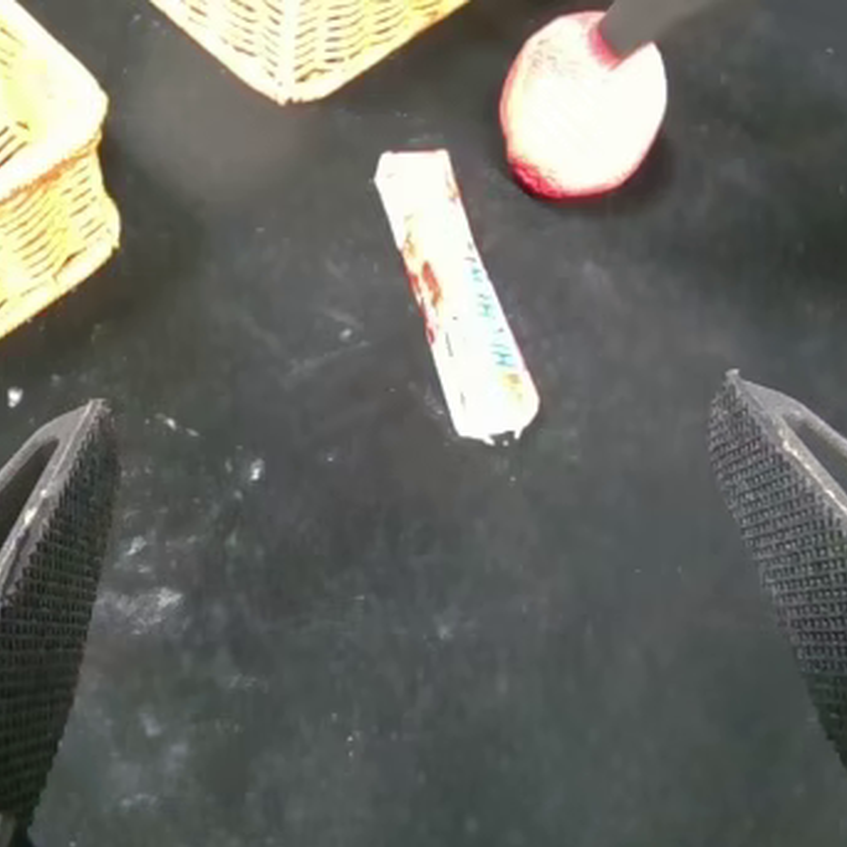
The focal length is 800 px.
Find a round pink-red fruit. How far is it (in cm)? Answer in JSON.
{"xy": [585, 105], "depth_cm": 31.6}
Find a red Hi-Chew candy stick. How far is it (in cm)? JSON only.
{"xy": [456, 283], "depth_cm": 31.1}
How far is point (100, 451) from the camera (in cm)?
11.3
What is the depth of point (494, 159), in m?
0.369
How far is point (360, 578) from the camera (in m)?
0.278
